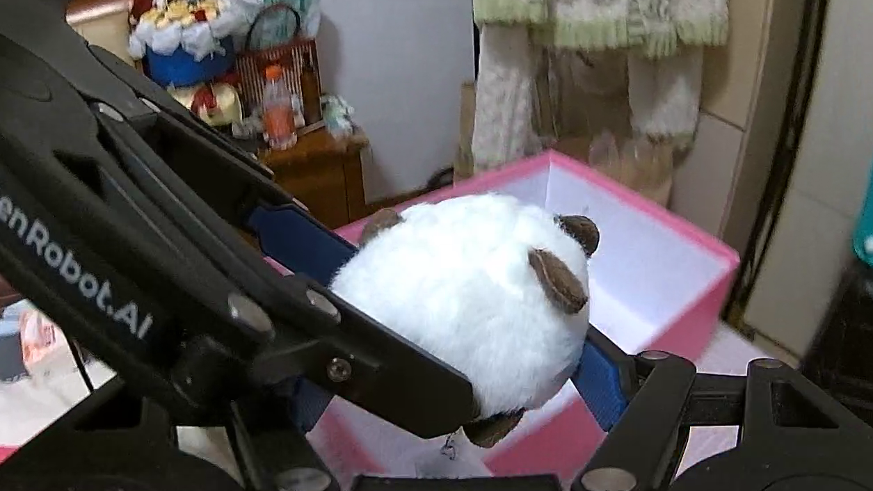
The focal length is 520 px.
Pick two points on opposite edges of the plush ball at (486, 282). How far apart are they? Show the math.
Actual size: about 5.9 cm
Opposite edges: (416, 205), (570, 373)
Size in pixels = sqrt((570 - 416)^2 + (373 - 205)^2) = 228 px
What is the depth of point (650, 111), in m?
1.163
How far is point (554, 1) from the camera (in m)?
0.857
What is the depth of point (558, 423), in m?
0.244
